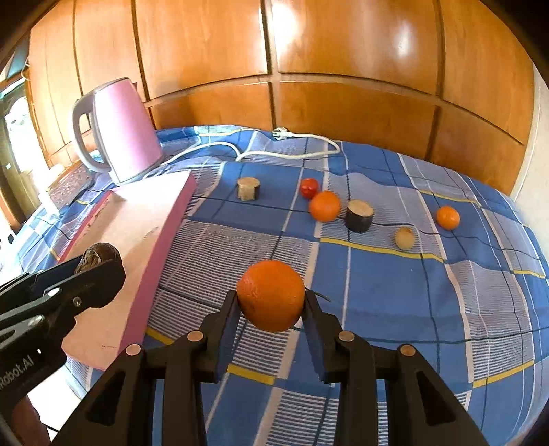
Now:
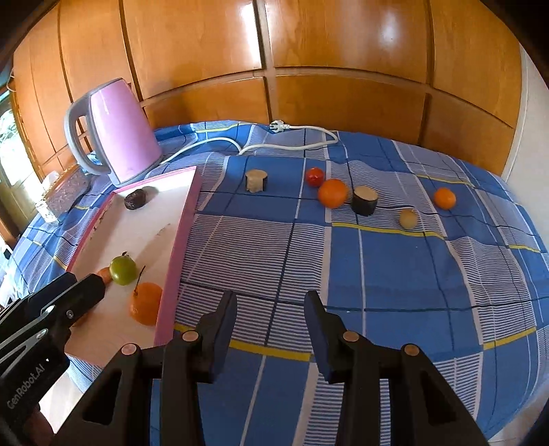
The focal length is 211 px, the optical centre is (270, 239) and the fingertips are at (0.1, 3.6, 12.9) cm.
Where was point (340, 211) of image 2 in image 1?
[332, 225]
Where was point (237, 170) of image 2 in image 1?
[231, 176]
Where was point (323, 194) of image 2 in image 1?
[313, 206]
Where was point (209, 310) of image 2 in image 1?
[182, 318]
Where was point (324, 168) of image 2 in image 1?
[321, 179]
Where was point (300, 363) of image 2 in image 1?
[263, 386]
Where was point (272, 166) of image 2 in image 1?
[267, 174]
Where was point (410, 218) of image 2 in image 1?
[407, 237]
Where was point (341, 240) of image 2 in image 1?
[328, 257]
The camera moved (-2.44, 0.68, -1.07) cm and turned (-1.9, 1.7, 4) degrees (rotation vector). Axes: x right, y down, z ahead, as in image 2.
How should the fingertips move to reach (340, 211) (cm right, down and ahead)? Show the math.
Match in image 1: (332, 225)
Lens distortion: too large to triangulate
Estimated depth ≈ 26.0 cm
Right of the camera ≈ 9.1 cm
Down from the camera ≈ -3.6 cm
From the fingertips = (right, down, depth) - fingertips = (9.1, -3.6, 26.0) - (0.1, 3.6, 12.9) = (9.0, -7.2, 13.1) cm
Between the fingers? no
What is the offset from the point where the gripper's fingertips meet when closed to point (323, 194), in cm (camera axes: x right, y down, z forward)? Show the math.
Match in image 1: (313, 206)
Lens distortion: small
Corrected for the turn = (313, 206) rotated by (1.9, -1.7, -4) degrees = (304, 196)
Shift in x = 304 - 323 = -19 px
Pixels from centre = 304 - 270 = 34 px
Depth = (focal length × move right - pixels from centre × move ahead) / shift = (211 × (-2.44) - 34 × (-1.07)) / (-19) = (-514.84 - (-36.38)) / (-19) = -478.46 / (-19) = 25.2 cm
Right of the camera ≈ 6.6 cm
Down from the camera ≈ -5.6 cm
From the fingertips = (right, down, depth) - fingertips = (6.6, -5.6, 25.2) - (0.1, 3.6, 12.9) = (6.5, -9.2, 12.3) cm
Between the fingers? no
